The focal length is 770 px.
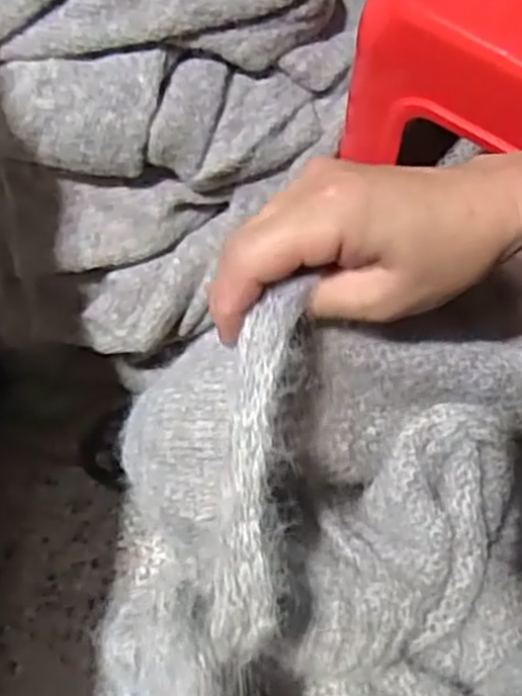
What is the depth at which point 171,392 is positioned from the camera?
0.52m

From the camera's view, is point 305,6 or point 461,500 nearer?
point 461,500

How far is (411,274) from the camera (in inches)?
10.98

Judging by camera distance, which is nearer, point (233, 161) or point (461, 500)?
point (461, 500)

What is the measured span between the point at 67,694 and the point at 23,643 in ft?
0.24

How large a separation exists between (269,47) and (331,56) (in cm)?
6.9

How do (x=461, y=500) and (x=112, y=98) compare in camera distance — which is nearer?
(x=461, y=500)

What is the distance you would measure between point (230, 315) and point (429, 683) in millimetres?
177

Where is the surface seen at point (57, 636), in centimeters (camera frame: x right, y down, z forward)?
(-20.7, 30.7, 90.3)

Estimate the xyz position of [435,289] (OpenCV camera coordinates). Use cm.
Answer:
(6.7, -2.2, 28.4)

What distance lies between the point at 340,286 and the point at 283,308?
0.02 metres

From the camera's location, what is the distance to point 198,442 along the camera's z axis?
487mm

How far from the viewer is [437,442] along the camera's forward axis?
35.1cm

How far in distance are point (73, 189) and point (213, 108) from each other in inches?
7.07

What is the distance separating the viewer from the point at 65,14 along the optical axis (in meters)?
0.71

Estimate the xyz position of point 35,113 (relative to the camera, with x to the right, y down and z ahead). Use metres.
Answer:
(-0.196, -0.213, 0.737)

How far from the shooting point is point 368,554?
12.80 inches

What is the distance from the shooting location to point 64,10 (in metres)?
0.71

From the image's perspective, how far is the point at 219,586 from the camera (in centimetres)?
27.1

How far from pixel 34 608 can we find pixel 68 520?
0.10 m

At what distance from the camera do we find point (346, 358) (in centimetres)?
32.4
